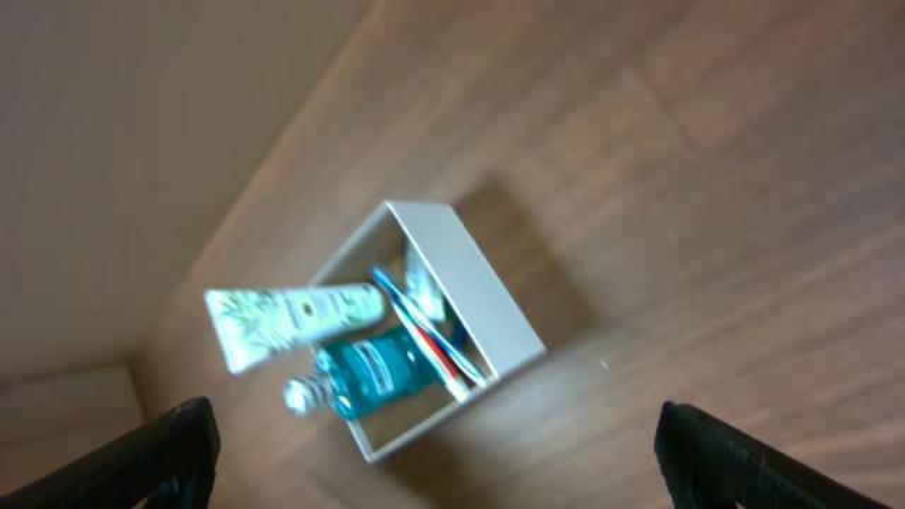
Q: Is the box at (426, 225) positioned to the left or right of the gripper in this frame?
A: Left
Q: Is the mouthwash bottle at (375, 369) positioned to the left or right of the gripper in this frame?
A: Left
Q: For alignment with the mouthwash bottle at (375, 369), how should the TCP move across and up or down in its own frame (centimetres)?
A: Left by 7.4 centimetres; down by 22.2 centimetres
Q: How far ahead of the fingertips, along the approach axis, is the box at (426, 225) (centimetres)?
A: 33.6 centimetres
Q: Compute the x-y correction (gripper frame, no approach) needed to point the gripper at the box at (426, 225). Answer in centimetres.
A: Left by 2.3 centimetres; down by 8.6 centimetres
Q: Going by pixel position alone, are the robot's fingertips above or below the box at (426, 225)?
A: Below
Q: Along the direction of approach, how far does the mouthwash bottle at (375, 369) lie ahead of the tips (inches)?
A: 11.5 inches
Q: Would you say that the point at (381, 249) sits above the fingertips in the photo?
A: Yes
